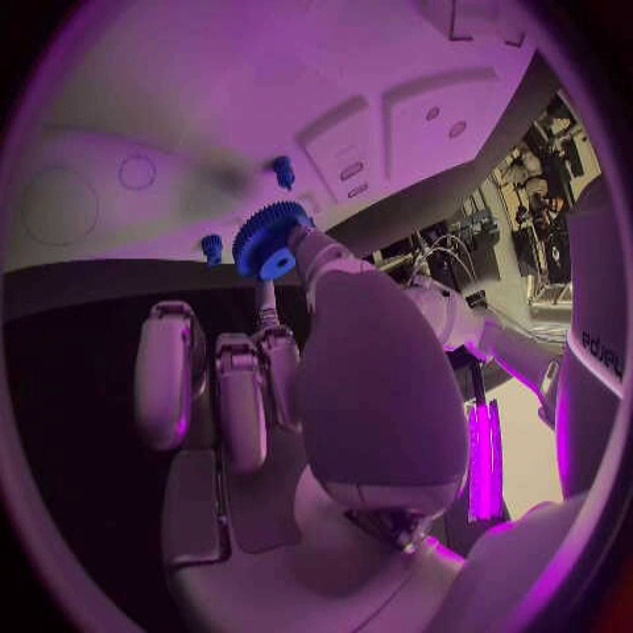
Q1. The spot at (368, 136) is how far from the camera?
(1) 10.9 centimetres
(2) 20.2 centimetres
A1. (1) 10.9 centimetres

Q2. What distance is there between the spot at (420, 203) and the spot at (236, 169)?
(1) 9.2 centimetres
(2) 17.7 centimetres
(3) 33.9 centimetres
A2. (3) 33.9 centimetres

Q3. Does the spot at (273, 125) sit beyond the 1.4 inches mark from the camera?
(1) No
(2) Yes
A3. (2) Yes

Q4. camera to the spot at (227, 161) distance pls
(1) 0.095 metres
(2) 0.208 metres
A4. (1) 0.095 metres

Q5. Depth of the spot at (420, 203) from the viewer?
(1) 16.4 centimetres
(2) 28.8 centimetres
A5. (2) 28.8 centimetres

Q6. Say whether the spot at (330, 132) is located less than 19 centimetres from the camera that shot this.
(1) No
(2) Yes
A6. (2) Yes

